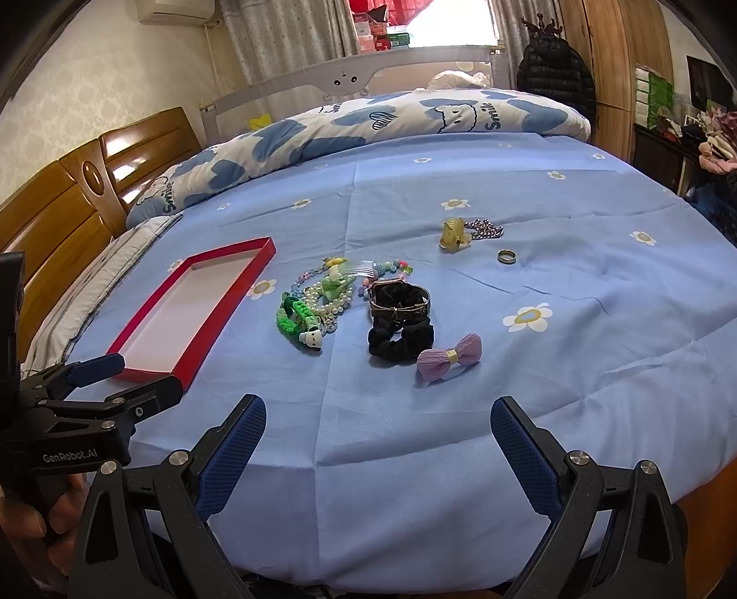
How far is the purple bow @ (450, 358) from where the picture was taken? Approx. 19.3 centimeters
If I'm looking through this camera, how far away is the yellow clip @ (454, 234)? Approx. 34.0 centimeters
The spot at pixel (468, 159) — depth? Approx. 64.9 centimeters
